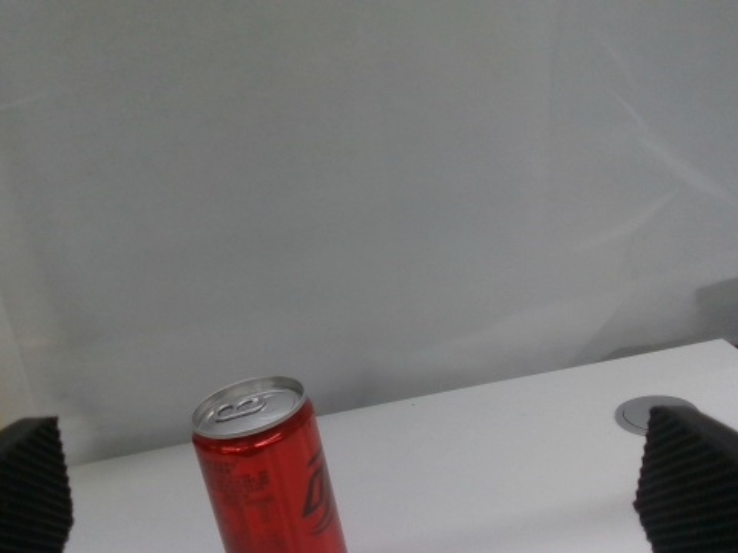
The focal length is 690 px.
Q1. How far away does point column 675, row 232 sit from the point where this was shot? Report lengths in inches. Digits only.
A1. 25.1

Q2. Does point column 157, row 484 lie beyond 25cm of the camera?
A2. yes

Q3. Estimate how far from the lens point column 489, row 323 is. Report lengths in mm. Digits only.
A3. 637

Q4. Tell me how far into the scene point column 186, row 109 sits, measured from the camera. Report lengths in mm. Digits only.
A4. 548

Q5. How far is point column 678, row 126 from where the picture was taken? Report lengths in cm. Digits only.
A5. 61.1

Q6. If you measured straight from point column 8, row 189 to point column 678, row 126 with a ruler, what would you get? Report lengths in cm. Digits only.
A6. 55.9

